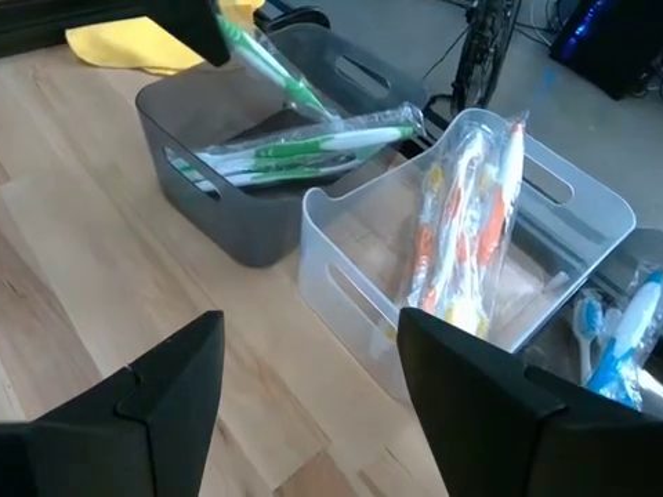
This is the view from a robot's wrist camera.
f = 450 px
Operator: If you covered the left half of this photo with your hand, would most of the dark bin @ (207,105) still be visible?
Robot: no
Operator: Relative to the gripper in the camera image, which side does the toothbrush @ (637,316) occupy, left or right?
Robot: right
Operator: Which way, right or left, should a helper shove the toothbrush @ (637,316), as seen by the camera, so the gap between it and the gripper grows?
Robot: right
